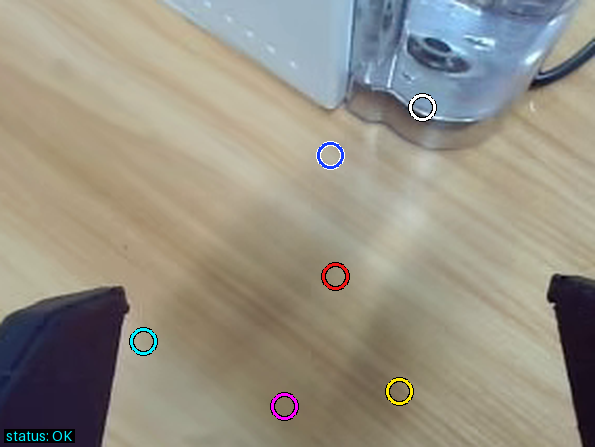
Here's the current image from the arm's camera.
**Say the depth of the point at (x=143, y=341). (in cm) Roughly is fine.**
About 26 cm from the camera.

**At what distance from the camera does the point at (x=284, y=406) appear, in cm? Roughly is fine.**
Depth: 25 cm.

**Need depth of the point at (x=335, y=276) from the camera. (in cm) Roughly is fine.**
That's 27 cm.

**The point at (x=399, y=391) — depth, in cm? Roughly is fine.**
The depth is 25 cm.

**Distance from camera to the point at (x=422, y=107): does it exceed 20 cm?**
Yes.

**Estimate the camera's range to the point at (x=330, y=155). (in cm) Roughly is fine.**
About 29 cm from the camera.

